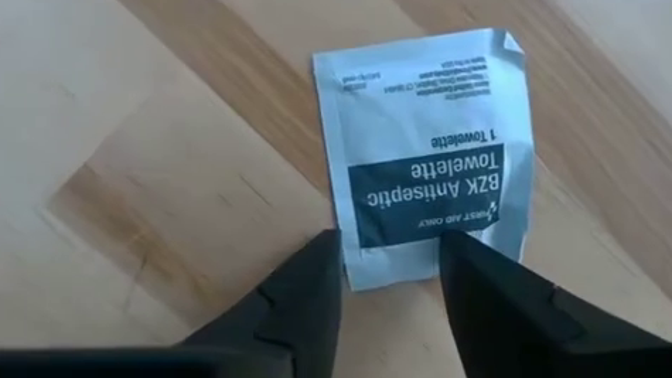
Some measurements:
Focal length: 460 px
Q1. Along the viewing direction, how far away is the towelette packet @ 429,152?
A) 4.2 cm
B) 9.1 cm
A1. B

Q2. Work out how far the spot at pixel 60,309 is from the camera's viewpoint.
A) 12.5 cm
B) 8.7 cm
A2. B

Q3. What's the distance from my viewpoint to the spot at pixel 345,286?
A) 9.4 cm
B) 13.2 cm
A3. A

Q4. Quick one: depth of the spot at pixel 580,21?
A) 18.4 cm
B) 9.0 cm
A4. B

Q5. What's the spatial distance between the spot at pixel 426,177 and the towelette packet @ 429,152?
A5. 0.5 cm

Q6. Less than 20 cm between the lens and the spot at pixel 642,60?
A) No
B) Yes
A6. B

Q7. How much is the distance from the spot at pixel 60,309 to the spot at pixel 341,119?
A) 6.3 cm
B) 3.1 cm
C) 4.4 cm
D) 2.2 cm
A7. A

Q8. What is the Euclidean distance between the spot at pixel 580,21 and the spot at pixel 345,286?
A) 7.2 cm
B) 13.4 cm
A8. A

